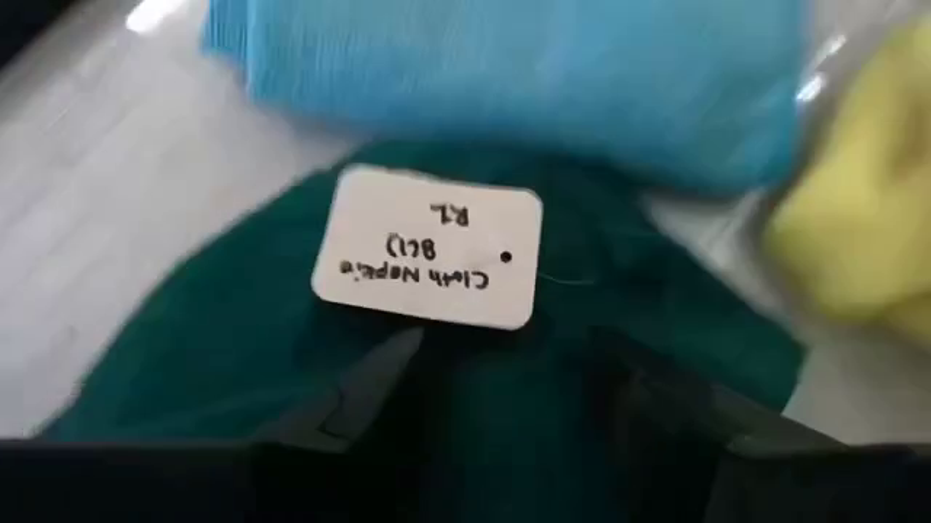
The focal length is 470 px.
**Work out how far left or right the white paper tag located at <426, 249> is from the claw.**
left by 19 millimeters

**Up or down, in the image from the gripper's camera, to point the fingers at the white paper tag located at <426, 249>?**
up

